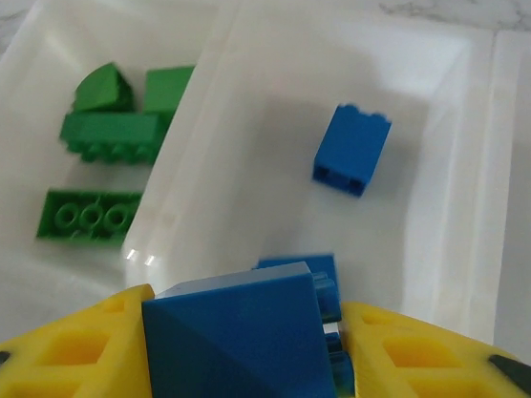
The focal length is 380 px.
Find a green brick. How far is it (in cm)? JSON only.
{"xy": [103, 92], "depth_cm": 24.1}
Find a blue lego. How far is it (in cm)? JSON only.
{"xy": [348, 155], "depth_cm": 20.3}
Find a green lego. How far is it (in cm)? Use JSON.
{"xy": [74, 216], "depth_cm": 22.9}
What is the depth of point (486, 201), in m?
0.141
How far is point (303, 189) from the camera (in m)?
0.234
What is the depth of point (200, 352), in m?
0.074
